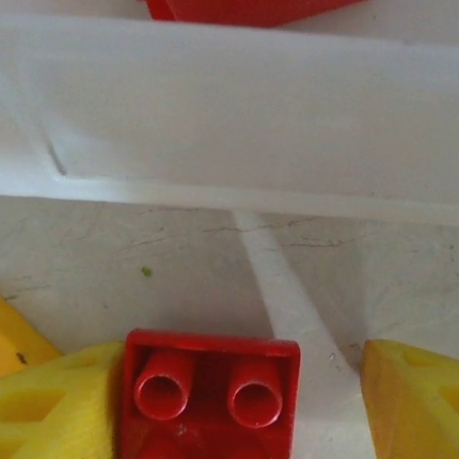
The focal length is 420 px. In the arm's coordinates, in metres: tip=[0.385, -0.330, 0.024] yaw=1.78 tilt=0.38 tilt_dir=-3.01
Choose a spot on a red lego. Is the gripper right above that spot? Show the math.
Red lego: at (209, 390)
Going straight down, the gripper lands at: (249, 362)
Gap right in the picture ≈ -0.008 m
Gap up in the picture ≈ 0.001 m
Picture right, in the arm's axes = (cos(yaw), sin(yaw)) = (cos(1.78), sin(1.78)) = (-0.208, 0.978)
Picture up, in the arm's axes = (-sin(yaw), cos(yaw)) = (-0.978, -0.208)
Move = gap right · picture right + gap up · picture up = -0.008 · (-0.208, 0.978) + 0.001 · (-0.978, -0.208) = (0.001, -0.008) m
Goal = tip + move = (0.385, -0.330) + (0.001, -0.008) = (0.386, -0.338) m
Length of the move = √(0.001² + (-0.008)²) = 0.008 m
Lined up (within 0.02 m)? 0.008 < 0.02, so yes
